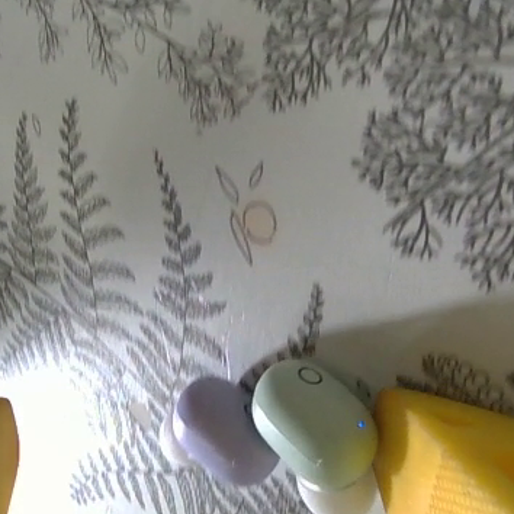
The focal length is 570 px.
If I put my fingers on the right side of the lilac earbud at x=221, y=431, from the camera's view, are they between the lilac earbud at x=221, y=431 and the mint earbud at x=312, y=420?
yes
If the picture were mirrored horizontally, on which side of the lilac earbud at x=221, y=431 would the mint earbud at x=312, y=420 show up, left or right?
left
